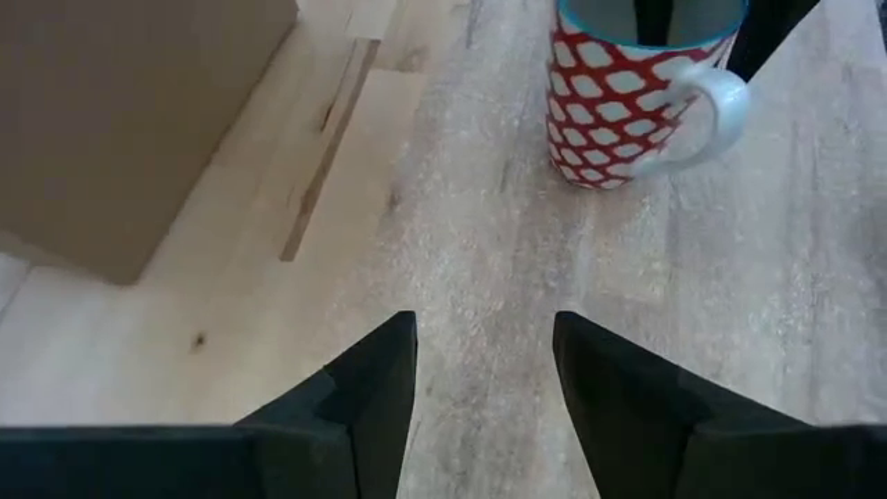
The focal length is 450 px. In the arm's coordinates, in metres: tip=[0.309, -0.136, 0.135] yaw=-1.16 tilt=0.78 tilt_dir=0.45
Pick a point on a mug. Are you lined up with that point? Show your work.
Mug: at (639, 49)
Going straight down, the gripper lands at: (477, 401)
Gap right in the picture ≈ 0.064 m
Gap up in the picture ≈ 0.117 m
Picture right, in the arm's axes = (cos(yaw), sin(yaw)) = (cos(-1.16), sin(-1.16)) = (0.399, -0.917)
Picture up, in the arm's axes = (-sin(yaw), cos(yaw)) = (0.917, 0.399)
Move = gap right · picture right + gap up · picture up = 0.064 · (0.399, -0.917) + 0.117 · (0.917, 0.399) = (0.133, -0.012) m
New position = tip + move = (0.309, -0.136) + (0.133, -0.012) = (0.442, -0.148) m
Distance to move = √(0.133² + (-0.012)²) = 0.134 m
Lined up (within 0.02 m)? 0.134 ≥ 0.02, so no
